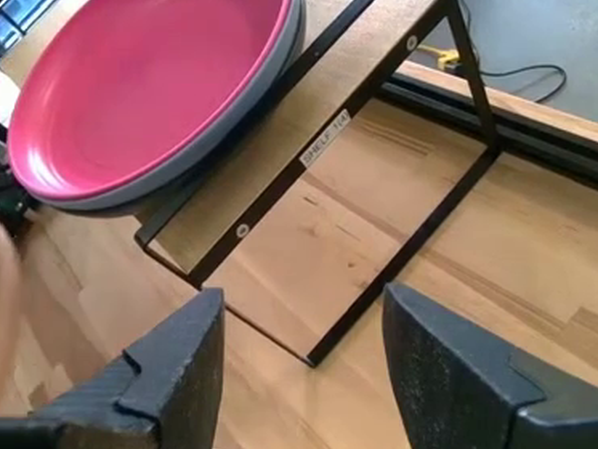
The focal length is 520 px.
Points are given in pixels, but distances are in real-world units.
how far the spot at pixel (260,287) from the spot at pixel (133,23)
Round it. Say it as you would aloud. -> Twenty-two centimetres
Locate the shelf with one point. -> (329,106)
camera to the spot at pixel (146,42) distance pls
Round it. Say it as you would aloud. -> Thirty-three centimetres
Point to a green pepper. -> Not in frame
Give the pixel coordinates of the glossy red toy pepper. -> Not in frame
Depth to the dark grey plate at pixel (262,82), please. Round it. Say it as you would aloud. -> Twenty-four centimetres
